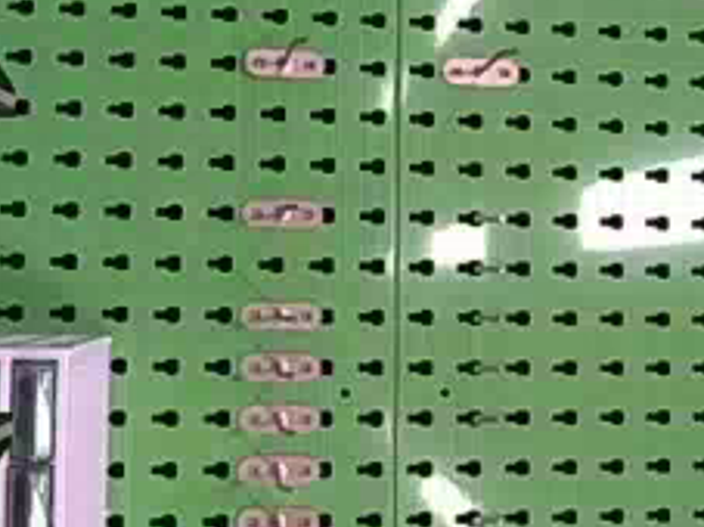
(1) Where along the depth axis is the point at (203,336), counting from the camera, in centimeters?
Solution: Approximately 63.8 centimetres
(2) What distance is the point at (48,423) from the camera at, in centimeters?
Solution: Approximately 46.8 centimetres
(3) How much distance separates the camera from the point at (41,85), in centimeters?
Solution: Approximately 62.3 centimetres
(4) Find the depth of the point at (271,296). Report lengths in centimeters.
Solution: Approximately 65.0 centimetres
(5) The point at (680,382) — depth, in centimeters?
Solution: Approximately 71.2 centimetres
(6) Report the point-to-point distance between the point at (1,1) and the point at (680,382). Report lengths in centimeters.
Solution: Approximately 77.9 centimetres
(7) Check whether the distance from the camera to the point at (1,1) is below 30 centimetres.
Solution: Nope
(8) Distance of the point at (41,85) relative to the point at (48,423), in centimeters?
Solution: Approximately 33.8 centimetres
